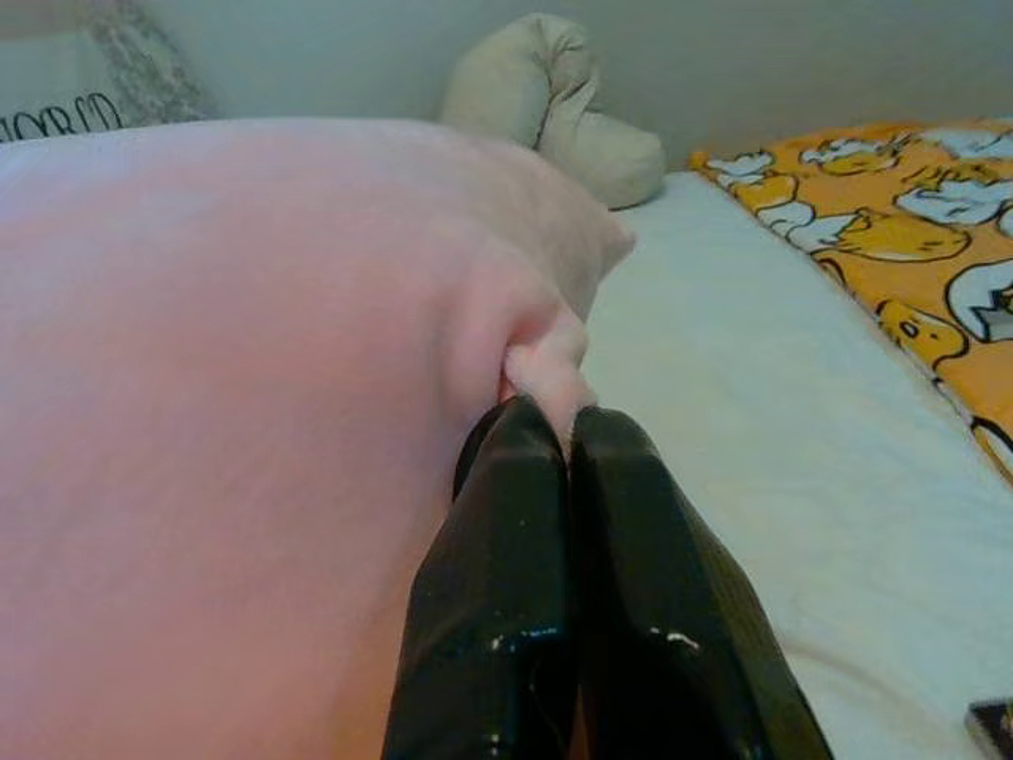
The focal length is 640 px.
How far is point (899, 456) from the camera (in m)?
0.436
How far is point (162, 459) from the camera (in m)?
0.090
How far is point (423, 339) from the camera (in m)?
0.107
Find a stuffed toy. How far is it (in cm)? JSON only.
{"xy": [546, 102], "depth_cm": 97.3}
